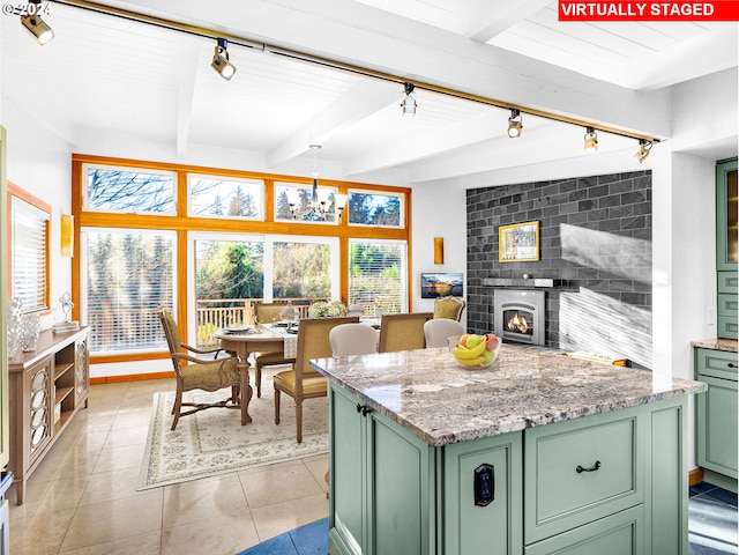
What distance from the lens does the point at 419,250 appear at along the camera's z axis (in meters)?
7.21

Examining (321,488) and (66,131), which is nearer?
(321,488)

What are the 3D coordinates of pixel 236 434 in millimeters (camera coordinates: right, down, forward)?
(-1119, 1313, 3639)

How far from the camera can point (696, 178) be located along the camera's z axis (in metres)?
3.13

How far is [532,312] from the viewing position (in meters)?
6.15

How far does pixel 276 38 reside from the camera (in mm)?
1947

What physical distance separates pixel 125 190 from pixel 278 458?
4.18 metres

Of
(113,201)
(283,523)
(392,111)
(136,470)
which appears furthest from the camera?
(113,201)

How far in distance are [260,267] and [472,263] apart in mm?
3489

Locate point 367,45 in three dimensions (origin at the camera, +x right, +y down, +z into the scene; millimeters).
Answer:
(-9, -1150, 2154)

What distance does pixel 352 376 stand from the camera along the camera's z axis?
1880 mm

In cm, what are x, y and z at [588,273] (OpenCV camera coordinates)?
(274, -5, 544)

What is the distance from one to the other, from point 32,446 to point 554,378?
10.5 ft

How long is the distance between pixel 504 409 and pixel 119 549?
80.6 inches

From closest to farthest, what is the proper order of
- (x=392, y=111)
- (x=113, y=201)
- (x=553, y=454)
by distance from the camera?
(x=553, y=454) < (x=392, y=111) < (x=113, y=201)

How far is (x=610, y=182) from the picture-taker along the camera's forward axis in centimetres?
519

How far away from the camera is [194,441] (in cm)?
349

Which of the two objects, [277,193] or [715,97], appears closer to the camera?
[715,97]

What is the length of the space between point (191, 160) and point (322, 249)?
2186 mm

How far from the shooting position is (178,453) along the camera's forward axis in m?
3.24

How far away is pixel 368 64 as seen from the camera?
7.12 ft

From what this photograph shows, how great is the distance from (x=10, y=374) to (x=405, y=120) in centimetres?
406

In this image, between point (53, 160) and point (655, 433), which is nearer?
point (655, 433)
